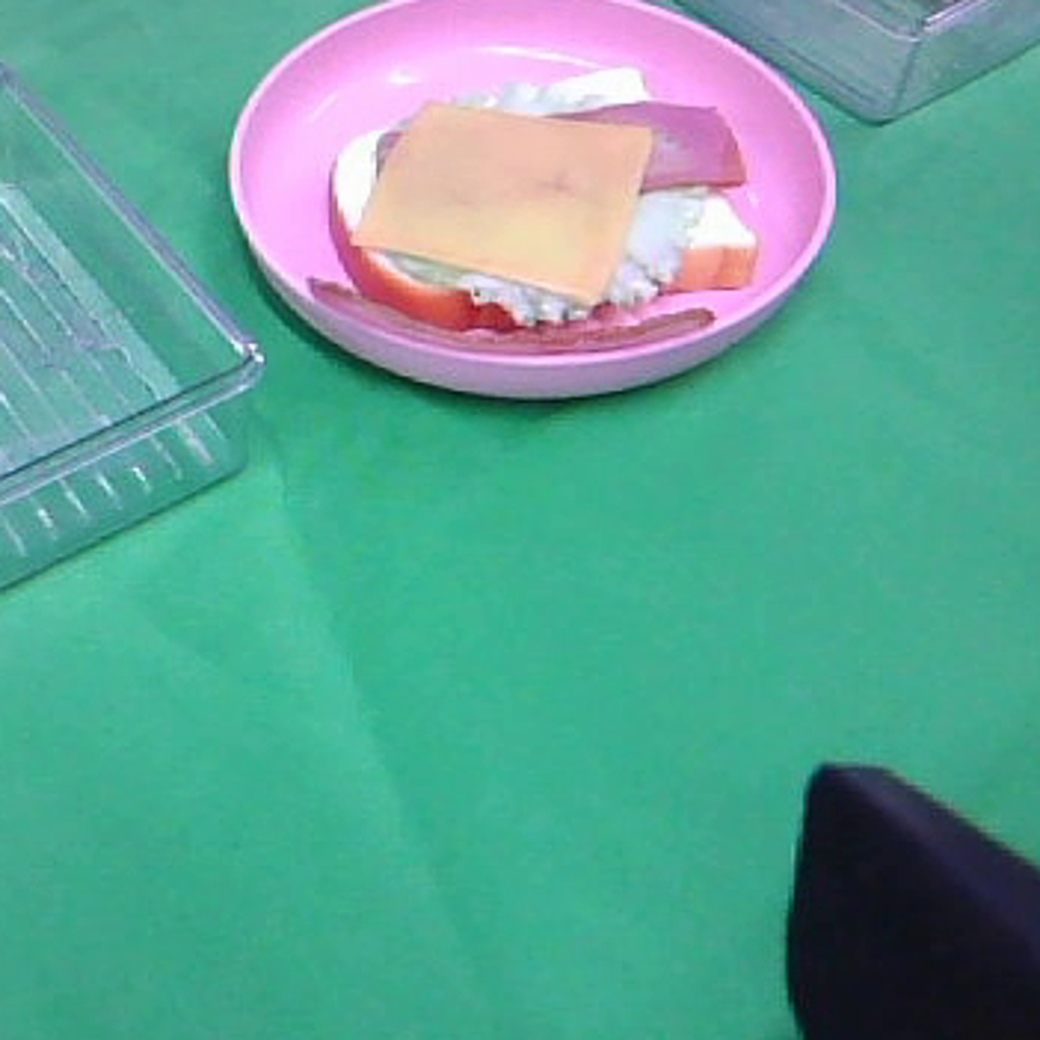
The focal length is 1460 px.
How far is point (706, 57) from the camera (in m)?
0.555
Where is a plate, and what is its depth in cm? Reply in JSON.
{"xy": [410, 51], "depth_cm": 57.7}
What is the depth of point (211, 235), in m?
0.539
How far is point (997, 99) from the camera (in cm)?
57.9
